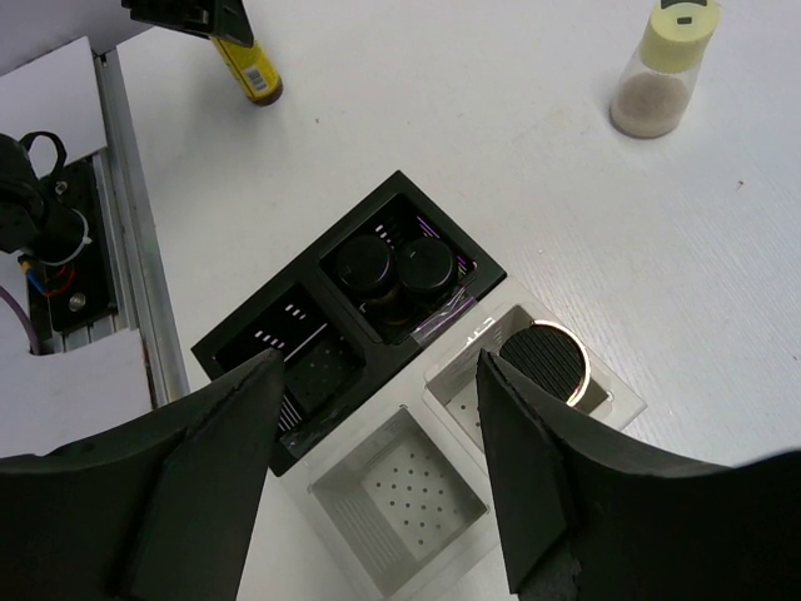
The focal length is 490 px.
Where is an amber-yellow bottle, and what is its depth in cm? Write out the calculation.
Location: (252, 68)
Endpoints: (234, 76), (265, 55)
Size in pixels = √((265 − 234)² + (76 − 55)²) = 37 px
Actual size ≈ 3.9 cm
Depth = focal length × actual size / size in pixels = 490 × 3.9 / 37 = 51.6 cm
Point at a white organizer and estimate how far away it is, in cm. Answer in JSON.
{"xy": [404, 539], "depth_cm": 36.5}
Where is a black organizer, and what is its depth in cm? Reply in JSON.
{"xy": [332, 357], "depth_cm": 41.8}
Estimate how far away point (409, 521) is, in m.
0.368
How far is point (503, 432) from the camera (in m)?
0.115
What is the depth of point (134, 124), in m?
0.580
